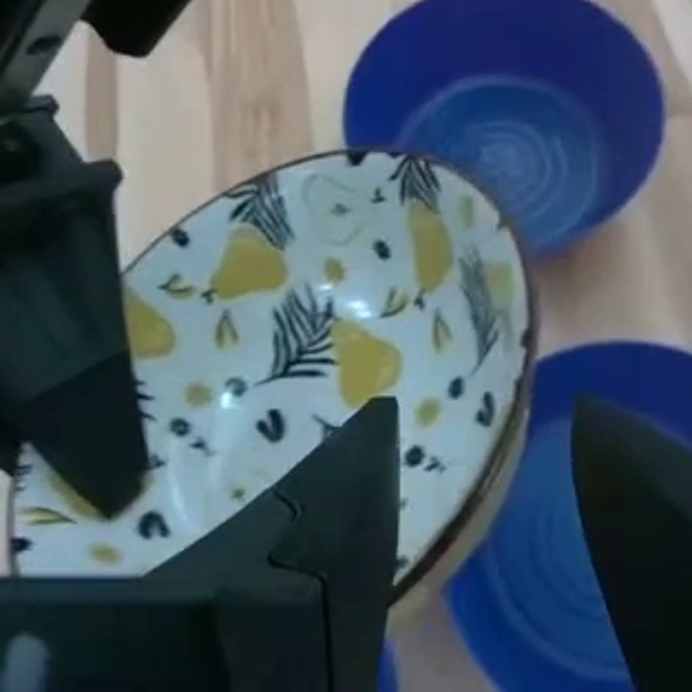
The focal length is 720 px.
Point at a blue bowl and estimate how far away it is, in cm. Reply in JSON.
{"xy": [505, 80], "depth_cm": 32.1}
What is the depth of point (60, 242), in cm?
15.8
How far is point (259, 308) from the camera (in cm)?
19.5
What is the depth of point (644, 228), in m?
0.296
